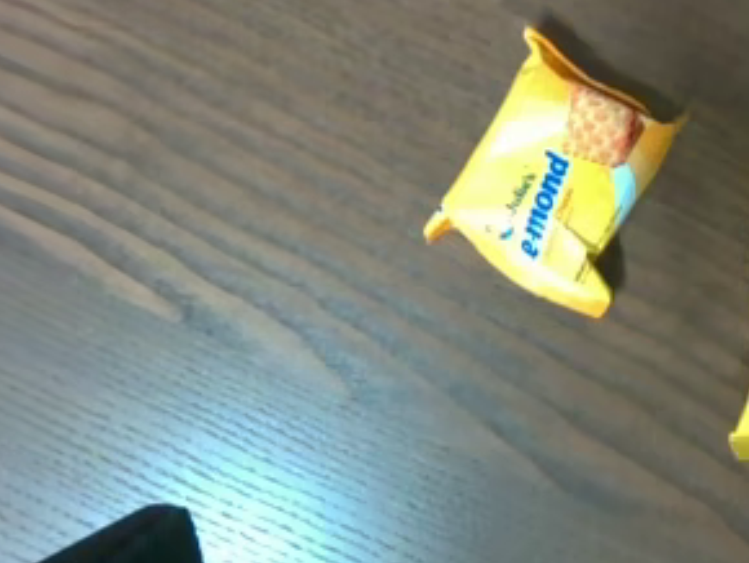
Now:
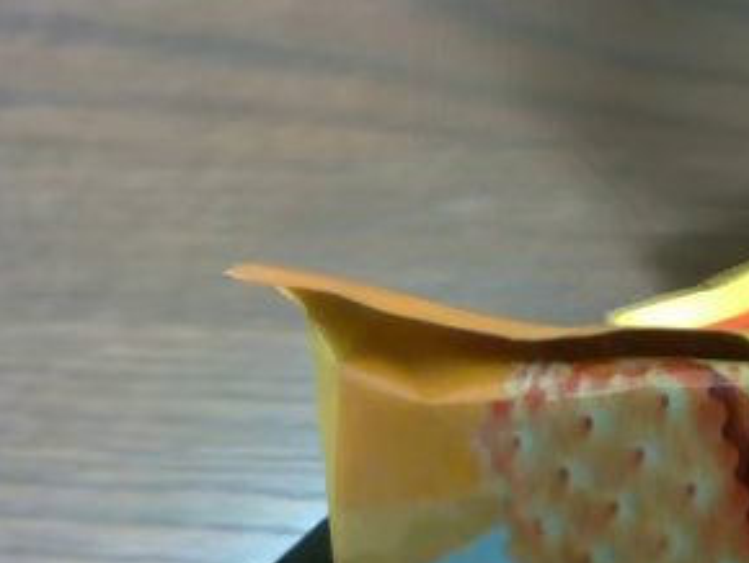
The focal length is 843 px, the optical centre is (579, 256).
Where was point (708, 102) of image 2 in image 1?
out of view
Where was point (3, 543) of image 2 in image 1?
[228, 72]
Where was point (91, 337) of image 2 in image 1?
out of view
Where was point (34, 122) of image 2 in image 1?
out of view
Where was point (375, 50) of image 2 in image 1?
out of view
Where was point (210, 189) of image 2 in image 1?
out of view
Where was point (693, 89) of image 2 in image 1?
out of view
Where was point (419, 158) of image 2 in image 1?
out of view
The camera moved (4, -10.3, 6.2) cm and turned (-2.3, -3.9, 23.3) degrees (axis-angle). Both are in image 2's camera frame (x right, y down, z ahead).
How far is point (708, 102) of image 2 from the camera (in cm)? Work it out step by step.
Match in image 1: out of view, so can't triangulate
Estimated depth ≈ 22.6 cm
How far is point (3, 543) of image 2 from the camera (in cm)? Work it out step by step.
Match in image 1: (228, 72)
Lens distortion: too large to triangulate
Estimated depth ≈ 22.5 cm
